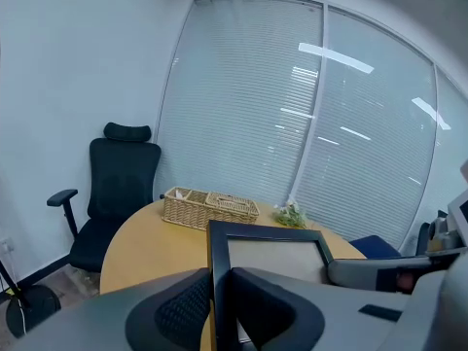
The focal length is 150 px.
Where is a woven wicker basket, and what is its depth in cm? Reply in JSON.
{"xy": [192, 211], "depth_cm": 44.1}
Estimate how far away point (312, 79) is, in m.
0.662
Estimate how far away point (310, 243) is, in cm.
15.2
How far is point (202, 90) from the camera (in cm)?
87.2
